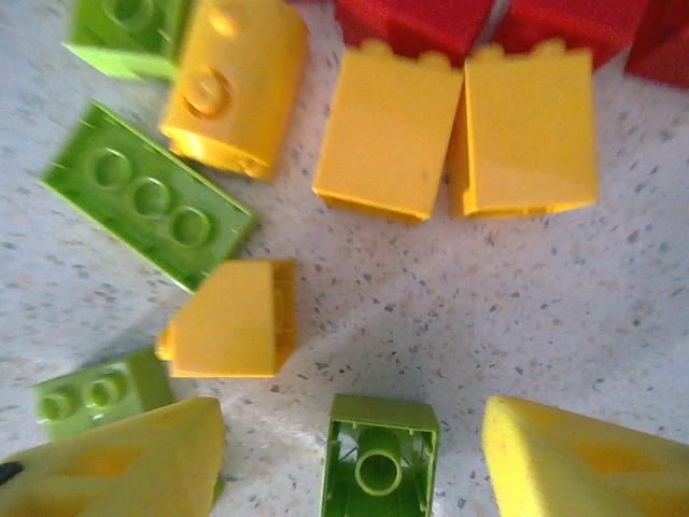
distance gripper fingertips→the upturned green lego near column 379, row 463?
4.7cm
